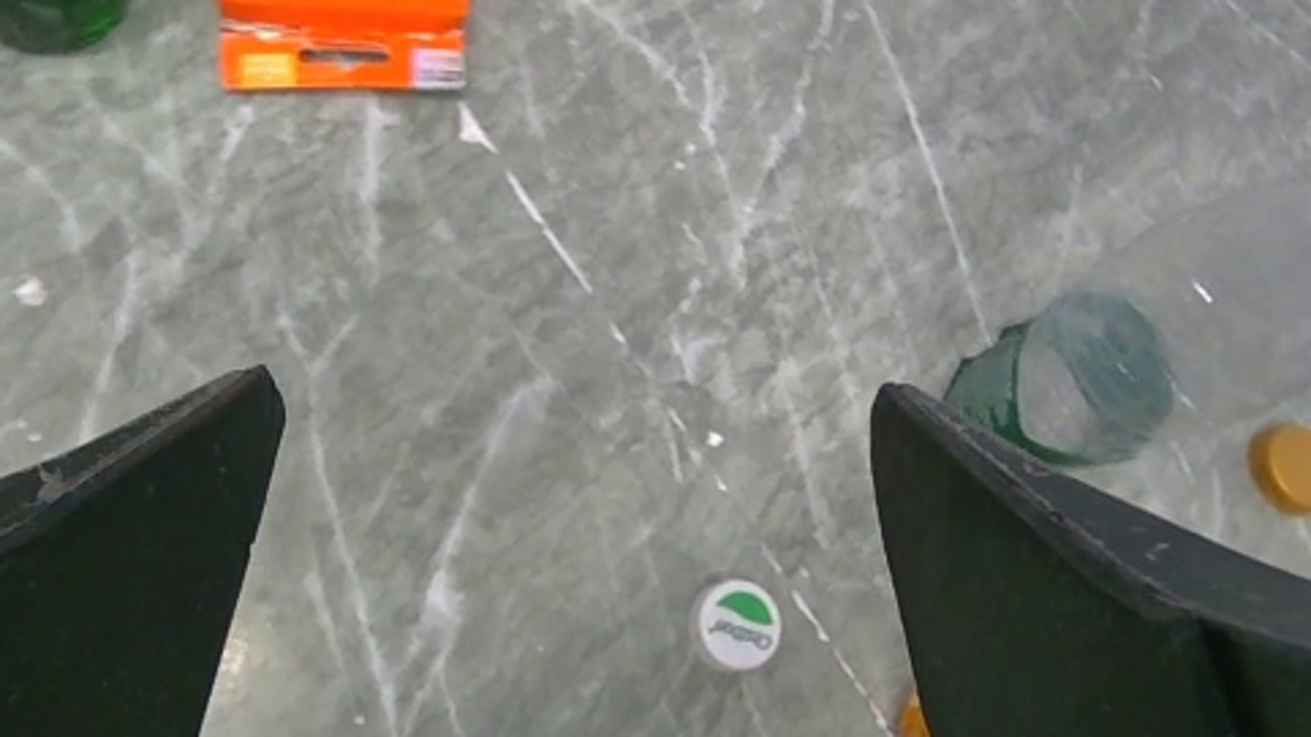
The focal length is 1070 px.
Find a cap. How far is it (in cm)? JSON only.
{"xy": [1296, 463], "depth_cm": 47.5}
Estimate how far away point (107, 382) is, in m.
0.37
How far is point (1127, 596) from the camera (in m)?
0.08
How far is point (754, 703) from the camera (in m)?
0.39
